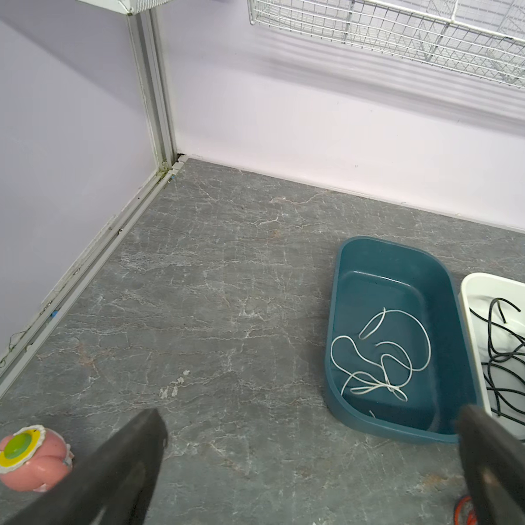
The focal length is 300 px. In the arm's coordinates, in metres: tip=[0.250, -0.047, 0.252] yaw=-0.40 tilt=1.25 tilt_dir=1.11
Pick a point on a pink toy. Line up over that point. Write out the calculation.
Pink toy: pixel (31, 458)
Spot straight below the gripper: (253, 521)
Gap right in the image: about -0.176 m
Gap up in the image: about 0.029 m
Image right, in the arm's axes = (cos(yaw), sin(yaw)) = (cos(-0.40), sin(-0.40)) = (0.921, -0.389)
Image up, in the arm's axes = (-sin(yaw), cos(yaw)) = (0.389, 0.921)
Move = gap right * image right + gap up * image up = -0.176 * (0.921, -0.389) + 0.029 * (0.389, 0.921) = (-0.151, 0.095) m
New position = tip + move = (0.250, -0.047) + (-0.151, 0.095) = (0.099, 0.048) m
Distance to move = sqrt((-0.151)^2 + 0.095^2) = 0.178 m
Lined up before moving (within 0.02 m)? 0.178 >= 0.02, so no
